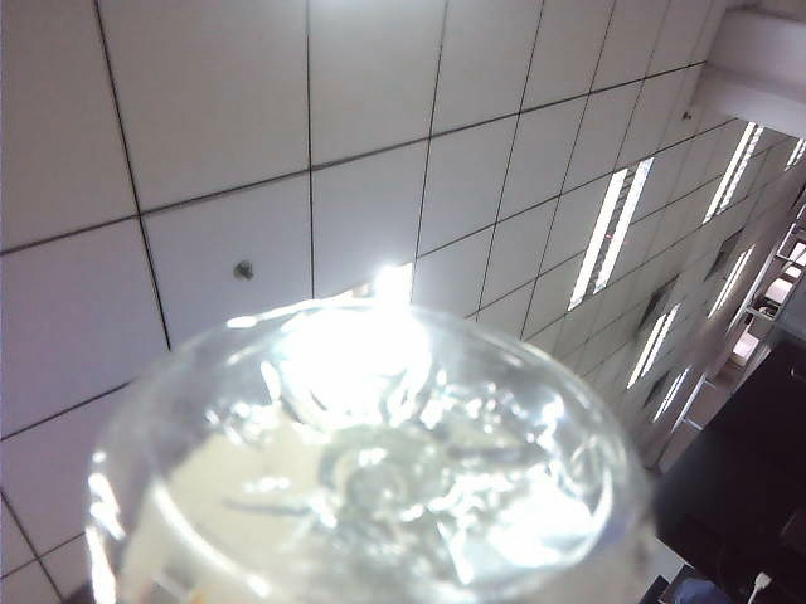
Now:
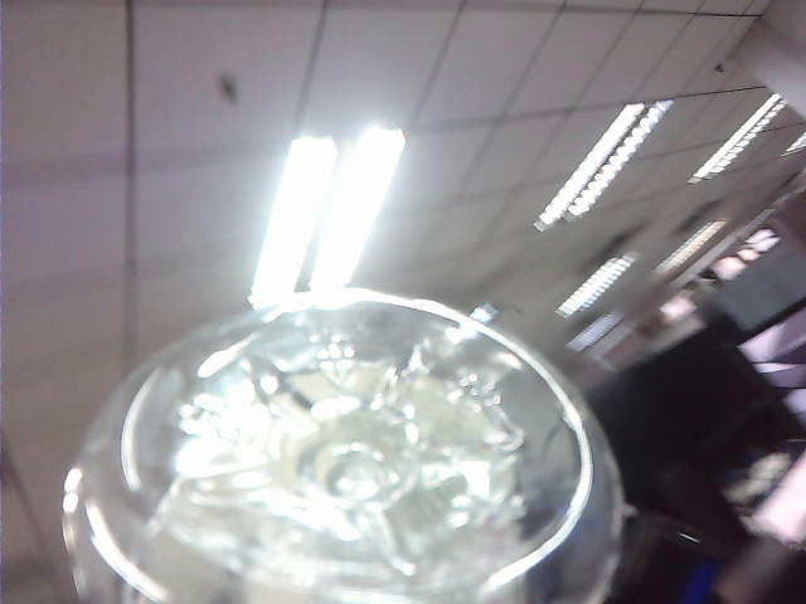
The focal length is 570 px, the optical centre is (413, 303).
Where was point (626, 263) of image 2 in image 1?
[672, 316]
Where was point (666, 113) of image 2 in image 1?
[652, 169]
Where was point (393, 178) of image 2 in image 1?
[415, 304]
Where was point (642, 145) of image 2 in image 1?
[641, 204]
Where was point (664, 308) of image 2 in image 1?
[735, 349]
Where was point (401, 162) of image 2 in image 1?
[417, 288]
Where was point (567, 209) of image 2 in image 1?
[590, 284]
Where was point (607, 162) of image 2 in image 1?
[613, 230]
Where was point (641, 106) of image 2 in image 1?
[626, 170]
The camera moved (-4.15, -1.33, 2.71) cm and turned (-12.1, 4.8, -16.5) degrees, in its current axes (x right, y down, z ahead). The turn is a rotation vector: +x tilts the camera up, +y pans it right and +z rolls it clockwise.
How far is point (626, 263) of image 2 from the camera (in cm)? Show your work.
Match in image 1: (672, 316)
Lens distortion: small
Corrected for the turn = (672, 316) rotated by (12.1, -4.8, 16.5) degrees = (621, 263)
Disparity in x = 621 - 626 = -5 px, too small to triangulate
Estimated depth ≈ 579.8 cm
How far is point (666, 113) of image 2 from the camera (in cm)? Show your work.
Match in image 1: (652, 169)
Lens distortion: small
Corrected for the turn = (652, 169) rotated by (12.1, -4.8, 16.5) degrees = (657, 114)
Disparity in x = 657 - 666 = -9 px, too small to triangulate
Estimated depth ≈ 371.2 cm
